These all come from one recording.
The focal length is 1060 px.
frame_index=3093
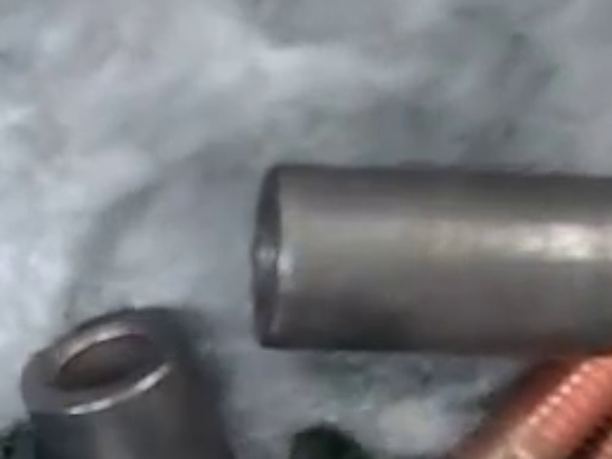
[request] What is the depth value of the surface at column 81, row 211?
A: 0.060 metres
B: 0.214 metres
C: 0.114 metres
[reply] C: 0.114 metres
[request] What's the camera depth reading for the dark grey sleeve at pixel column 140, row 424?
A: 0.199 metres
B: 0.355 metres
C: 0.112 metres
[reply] C: 0.112 metres
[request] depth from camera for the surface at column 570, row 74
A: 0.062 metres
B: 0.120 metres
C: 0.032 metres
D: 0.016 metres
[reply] B: 0.120 metres
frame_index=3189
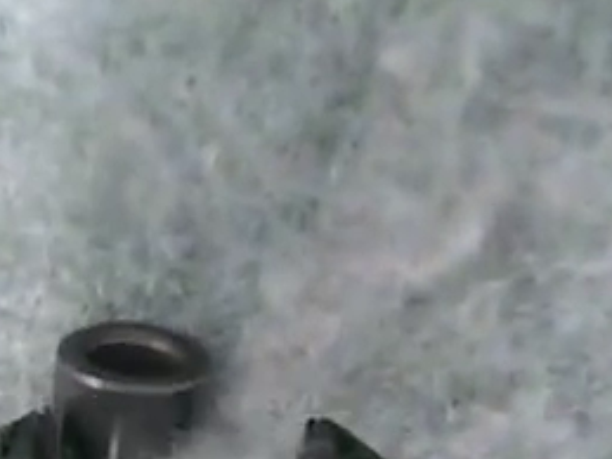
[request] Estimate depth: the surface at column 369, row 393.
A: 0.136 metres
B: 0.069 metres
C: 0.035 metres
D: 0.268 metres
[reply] A: 0.136 metres
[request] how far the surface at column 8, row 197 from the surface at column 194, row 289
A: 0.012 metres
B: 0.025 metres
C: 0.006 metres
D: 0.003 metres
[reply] B: 0.025 metres
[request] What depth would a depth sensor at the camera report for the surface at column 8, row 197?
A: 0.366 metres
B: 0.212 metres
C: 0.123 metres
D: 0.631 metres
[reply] C: 0.123 metres
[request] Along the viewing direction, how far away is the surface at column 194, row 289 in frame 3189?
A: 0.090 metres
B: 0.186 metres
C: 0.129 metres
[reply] C: 0.129 metres
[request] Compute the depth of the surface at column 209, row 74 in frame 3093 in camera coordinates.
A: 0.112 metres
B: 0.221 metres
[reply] A: 0.112 metres
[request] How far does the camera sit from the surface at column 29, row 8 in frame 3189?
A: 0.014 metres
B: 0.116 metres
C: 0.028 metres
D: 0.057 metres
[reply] B: 0.116 metres
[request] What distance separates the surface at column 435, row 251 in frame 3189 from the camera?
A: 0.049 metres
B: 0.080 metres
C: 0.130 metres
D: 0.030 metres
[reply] C: 0.130 metres
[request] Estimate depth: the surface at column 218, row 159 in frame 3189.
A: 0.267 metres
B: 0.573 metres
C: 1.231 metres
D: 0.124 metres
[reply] D: 0.124 metres
